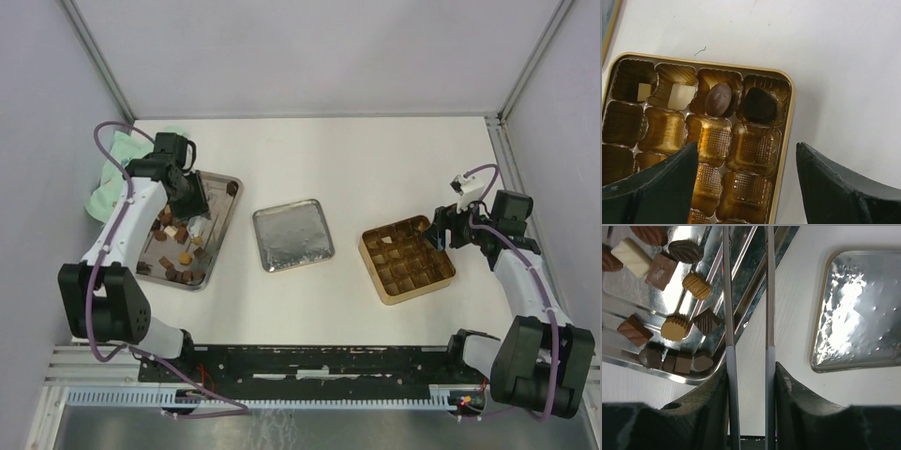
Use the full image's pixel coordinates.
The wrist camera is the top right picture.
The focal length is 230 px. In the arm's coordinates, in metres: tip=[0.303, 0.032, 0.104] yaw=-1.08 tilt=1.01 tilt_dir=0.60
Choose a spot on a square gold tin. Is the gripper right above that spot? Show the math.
Square gold tin: pixel (754, 148)
Going straight down, the gripper lands at: (762, 146)
Offset right in the image ≈ -0.009 m
Offset up in the image ≈ -0.001 m
Image right, in the arm's axes = (cos(yaw), sin(yaw)) = (cos(-1.08), sin(-1.08)) = (0.471, -0.882)
Image up, in the arm's axes = (-sin(yaw), cos(yaw)) = (0.882, 0.471)
Move = offset right × image right + offset up × image up = -0.009 × (0.471, -0.882) + (-0.001) × (0.882, 0.471) = (-0.005, 0.007) m
Target = tip + move = (0.303, 0.032) + (-0.005, 0.007) = (0.298, 0.039) m
Length of the move = √((-0.005)² + 0.007²) = 0.009 m
Lined up (within 0.02 m)? 0.009 < 0.02, so yes
